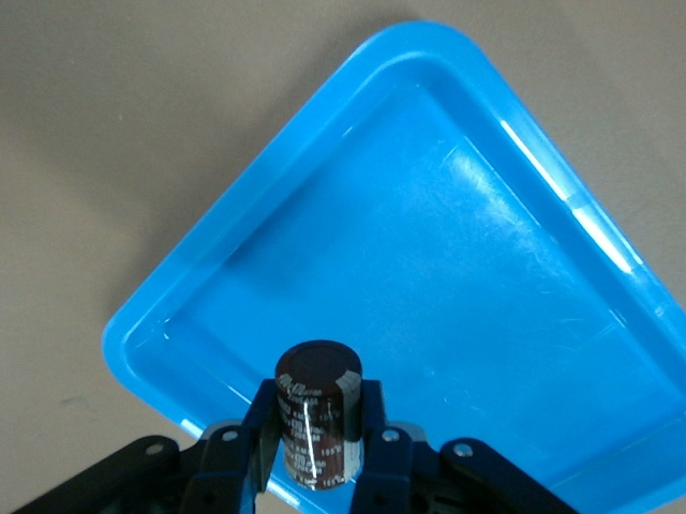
(1) The surface at (578, 454) or the dark brown electrolytic capacitor seen at (316, 412), farther from camera?
Solution: the surface at (578, 454)
(2) Please compute the straight-line distance between the surface at (373, 74) and the surface at (154, 460).
Solution: about 15.8 cm
(3) Can you measure the dark brown electrolytic capacitor seen at (316, 412) to the surface at (172, 242)?
Solution: about 15.6 cm
(4) Find the depth of the surface at (200, 341).
Solution: about 26.4 cm
(5) Is the camera more than 43 cm away from the surface at (71, 17)?
Solution: no
(6) Measure the straight-line distance from the surface at (666, 271) to the surface at (200, 341).
Solution: about 28.1 cm
